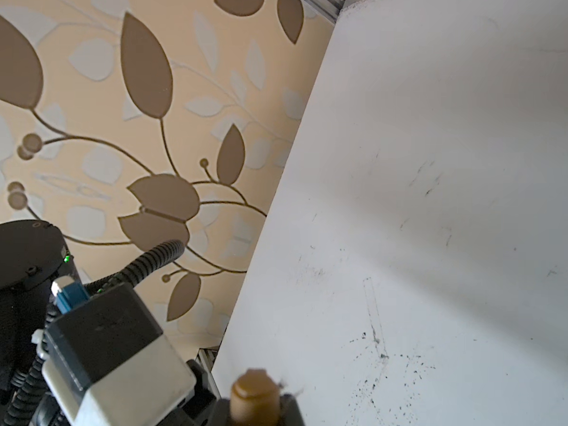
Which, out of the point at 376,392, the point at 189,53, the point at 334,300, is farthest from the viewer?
the point at 189,53

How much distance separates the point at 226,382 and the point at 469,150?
51.7 centimetres

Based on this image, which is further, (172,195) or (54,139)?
(172,195)

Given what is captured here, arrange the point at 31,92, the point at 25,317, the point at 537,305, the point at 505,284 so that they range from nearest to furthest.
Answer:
the point at 25,317 → the point at 537,305 → the point at 505,284 → the point at 31,92

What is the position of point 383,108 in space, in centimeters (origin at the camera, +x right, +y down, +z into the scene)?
(12.9, -12.9, 44.9)

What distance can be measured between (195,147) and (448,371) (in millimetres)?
512

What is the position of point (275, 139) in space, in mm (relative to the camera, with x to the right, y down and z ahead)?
(-21, -144, 687)

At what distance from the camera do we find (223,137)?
63.2 cm

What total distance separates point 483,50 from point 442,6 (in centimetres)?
10.3

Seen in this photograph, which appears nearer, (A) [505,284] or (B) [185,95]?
(A) [505,284]

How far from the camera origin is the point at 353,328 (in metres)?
0.383

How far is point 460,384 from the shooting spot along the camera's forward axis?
0.910ft

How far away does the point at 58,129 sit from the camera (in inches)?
19.50

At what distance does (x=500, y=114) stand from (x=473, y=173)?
5.4 cm

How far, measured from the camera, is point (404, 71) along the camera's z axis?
1.439 feet

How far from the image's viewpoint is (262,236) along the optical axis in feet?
2.042

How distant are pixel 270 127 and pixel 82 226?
0.403 metres

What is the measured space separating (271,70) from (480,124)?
0.426 metres

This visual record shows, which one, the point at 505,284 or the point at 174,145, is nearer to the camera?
the point at 505,284

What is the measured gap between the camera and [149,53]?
0.541 meters

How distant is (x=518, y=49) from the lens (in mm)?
328

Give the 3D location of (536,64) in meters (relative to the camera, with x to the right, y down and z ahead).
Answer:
(0.218, -0.120, 0.310)

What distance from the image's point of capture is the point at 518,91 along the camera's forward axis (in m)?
0.315
